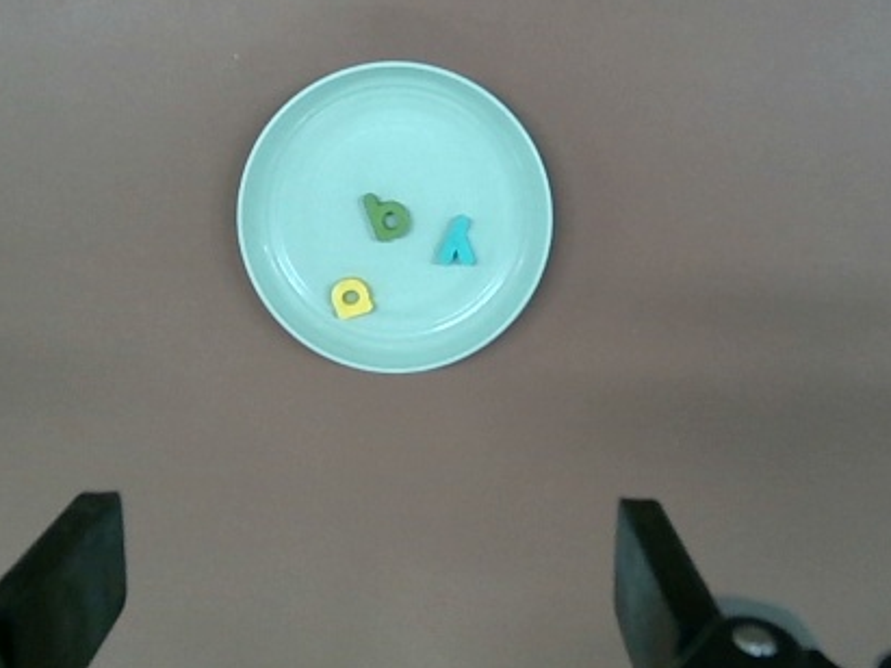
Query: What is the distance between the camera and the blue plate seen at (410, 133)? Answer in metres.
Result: 0.541 metres
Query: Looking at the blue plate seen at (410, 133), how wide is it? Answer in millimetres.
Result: 198 millimetres
